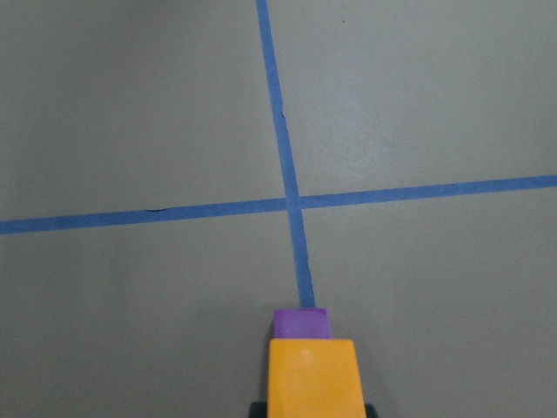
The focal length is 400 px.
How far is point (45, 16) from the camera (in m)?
0.370
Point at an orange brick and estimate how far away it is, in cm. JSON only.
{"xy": [313, 376], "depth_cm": 17.8}
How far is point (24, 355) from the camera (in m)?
0.238
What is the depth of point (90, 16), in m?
0.371
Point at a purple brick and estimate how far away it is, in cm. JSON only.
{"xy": [301, 322], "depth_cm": 22.7}
